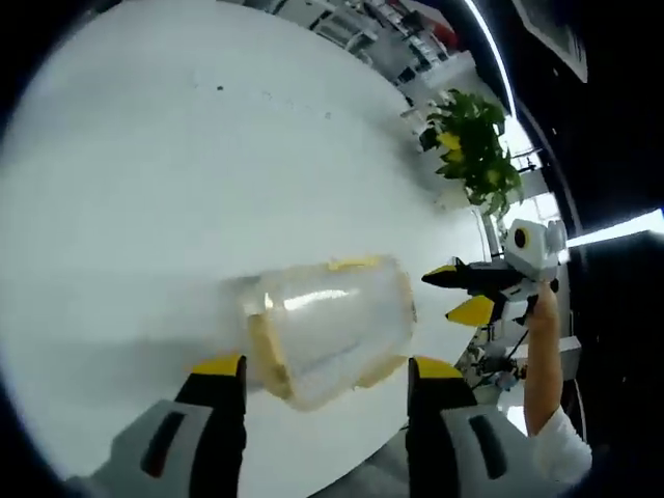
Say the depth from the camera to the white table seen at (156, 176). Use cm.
About 15.3cm.
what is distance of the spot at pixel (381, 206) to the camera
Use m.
About 0.385m.
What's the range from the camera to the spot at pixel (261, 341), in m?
About 0.133m.
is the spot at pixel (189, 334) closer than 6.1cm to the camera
No.
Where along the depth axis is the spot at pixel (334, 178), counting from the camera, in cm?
About 31.7cm.
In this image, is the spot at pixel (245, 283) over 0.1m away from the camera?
Yes.
